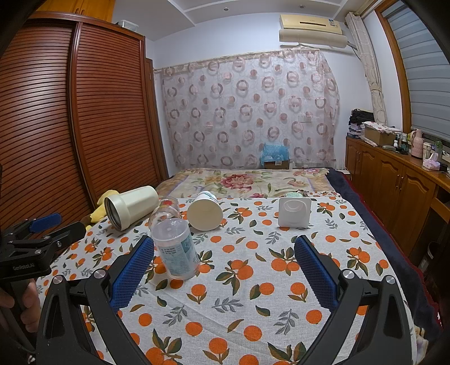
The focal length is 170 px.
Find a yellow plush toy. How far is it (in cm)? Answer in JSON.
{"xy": [99, 213], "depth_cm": 57.2}
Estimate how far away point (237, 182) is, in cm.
130.6
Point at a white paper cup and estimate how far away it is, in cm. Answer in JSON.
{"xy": [205, 214], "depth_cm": 33.7}
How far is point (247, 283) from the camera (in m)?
0.215
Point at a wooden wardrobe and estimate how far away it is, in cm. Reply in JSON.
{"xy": [80, 133], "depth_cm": 66.8}
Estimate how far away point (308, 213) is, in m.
0.302
